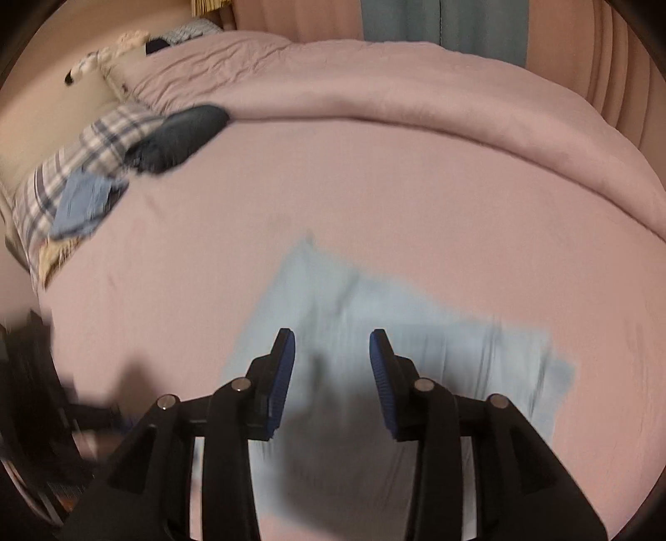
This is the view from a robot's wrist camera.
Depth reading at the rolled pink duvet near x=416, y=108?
Roughly 0.356 metres from the viewpoint.
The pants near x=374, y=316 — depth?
It's roughly 0.186 metres from the lens.
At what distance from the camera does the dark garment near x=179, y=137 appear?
I'd estimate 0.395 metres.
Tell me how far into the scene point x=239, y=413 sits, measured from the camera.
I'd say 0.065 metres.
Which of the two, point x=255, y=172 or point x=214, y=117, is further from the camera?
Point x=214, y=117 is the farther one.
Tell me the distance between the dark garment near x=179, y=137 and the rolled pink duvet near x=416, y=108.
I get 0.451 metres.
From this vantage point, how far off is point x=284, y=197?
0.307 metres from the camera.
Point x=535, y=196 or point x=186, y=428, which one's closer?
Going with point x=186, y=428.
